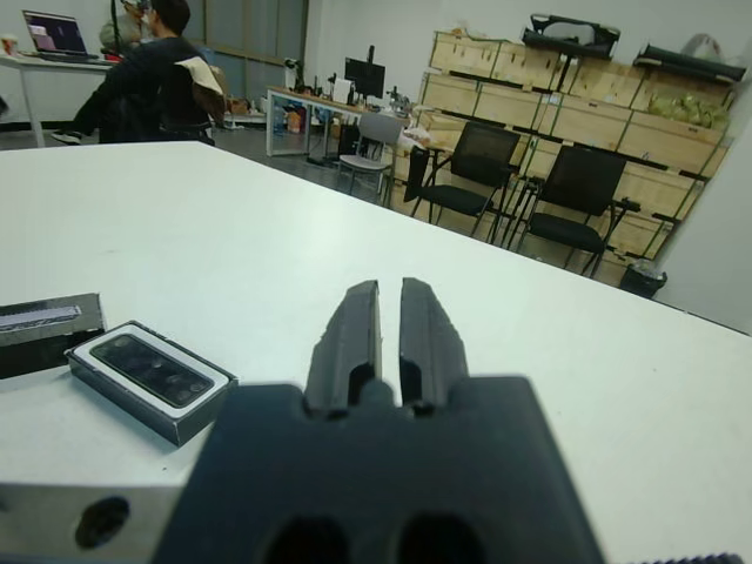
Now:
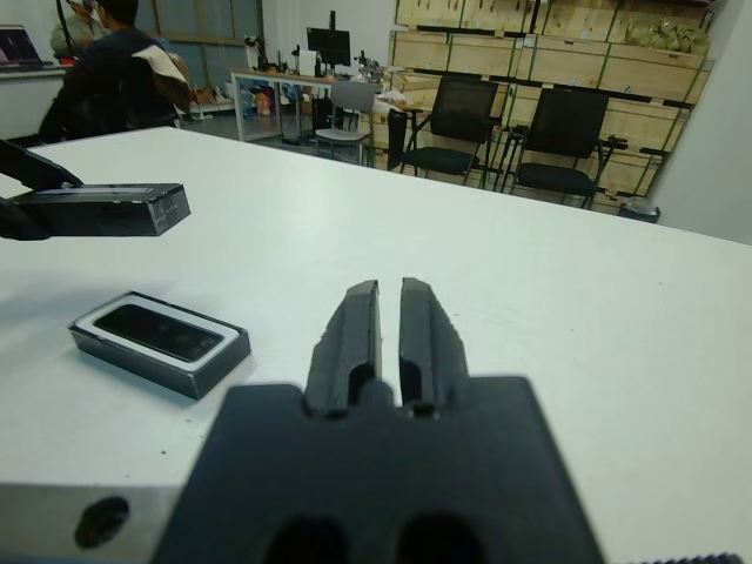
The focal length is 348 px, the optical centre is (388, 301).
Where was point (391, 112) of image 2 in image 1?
[415, 148]
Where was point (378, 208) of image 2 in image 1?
[387, 253]
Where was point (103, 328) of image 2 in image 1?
[99, 358]
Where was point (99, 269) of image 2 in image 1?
[106, 287]
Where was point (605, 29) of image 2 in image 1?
[630, 96]
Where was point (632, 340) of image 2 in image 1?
[617, 430]
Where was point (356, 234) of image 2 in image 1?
[361, 279]
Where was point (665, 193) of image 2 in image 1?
[673, 260]
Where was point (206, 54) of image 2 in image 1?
[246, 69]
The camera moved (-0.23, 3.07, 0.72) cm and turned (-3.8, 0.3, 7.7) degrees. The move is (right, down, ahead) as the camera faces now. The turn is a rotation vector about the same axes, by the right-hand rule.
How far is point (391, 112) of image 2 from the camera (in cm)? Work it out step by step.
In image 1: (415, 148)
Lens distortion: small
Corrected for the turn = (415, 148) rotated by (3.8, -0.3, -7.7) degrees = (391, 117)
Disparity in y = 117 − 112 = 5 px, too small to triangulate
Estimated depth ≈ 222.4 cm
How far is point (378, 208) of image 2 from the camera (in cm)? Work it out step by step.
In image 1: (387, 253)
Lens distortion: small
Corrected for the turn = (387, 253) rotated by (3.8, -0.3, -7.7) degrees = (377, 230)
Disparity in y = 230 − 208 = 22 px
Pixels from centre = 230 − 301 = -71 px
Depth = (focal length × move down − pixels from centre × move ahead) ÷ disparity = (348 × 3.07 − (-71) × 0.72) ÷ 22 = (1068.36 − (-51.12)) ÷ 22 = 1119.48 ÷ 22 = 50.9 cm
